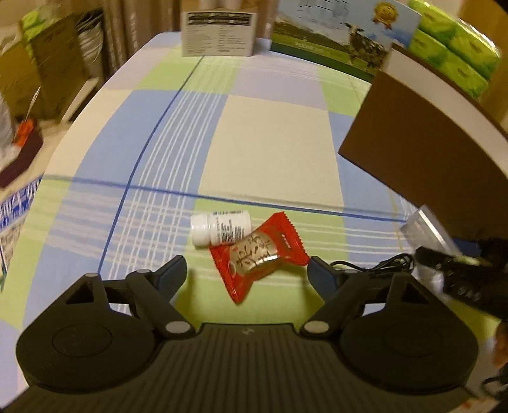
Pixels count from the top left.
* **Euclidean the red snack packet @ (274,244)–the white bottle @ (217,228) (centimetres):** 4.4
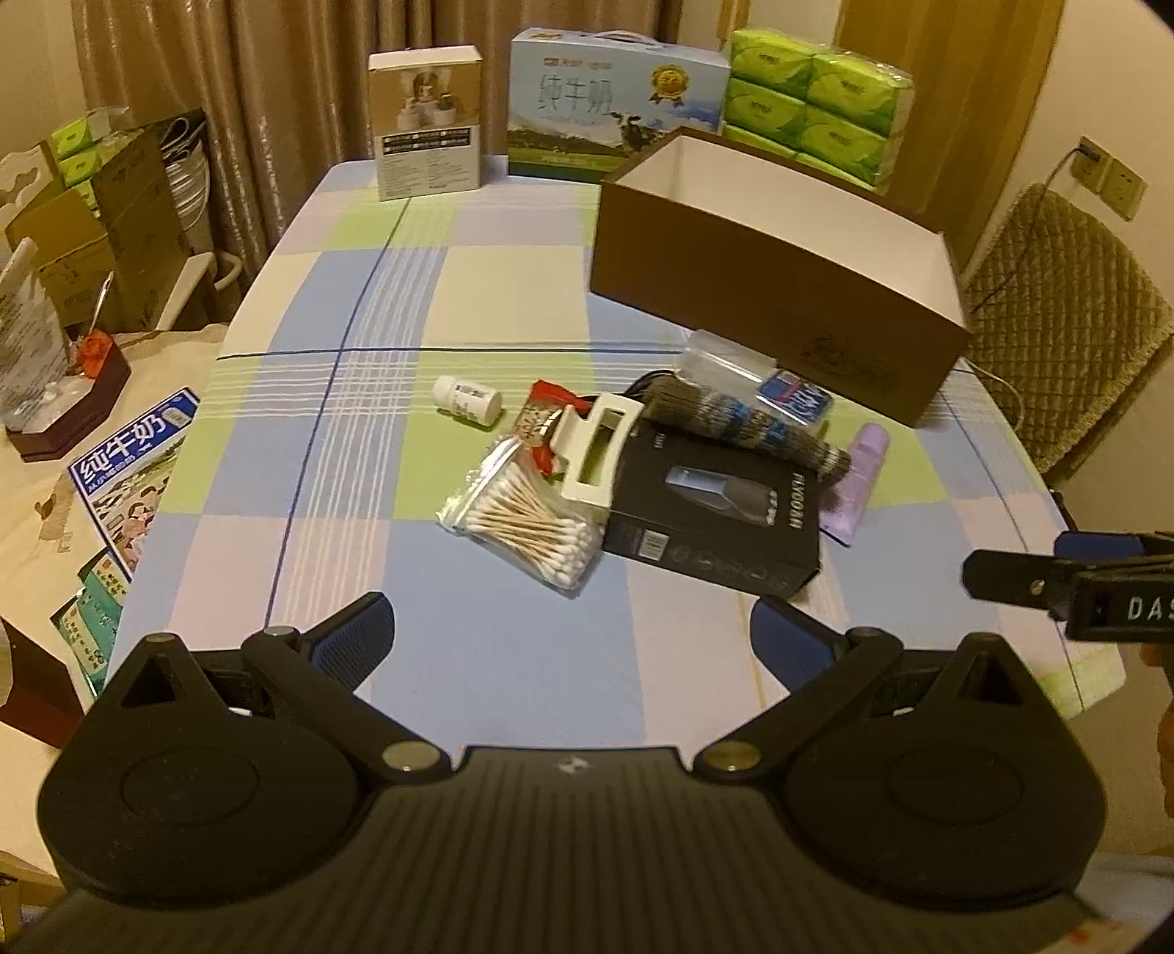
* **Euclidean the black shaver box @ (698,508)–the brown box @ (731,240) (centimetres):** 23.3
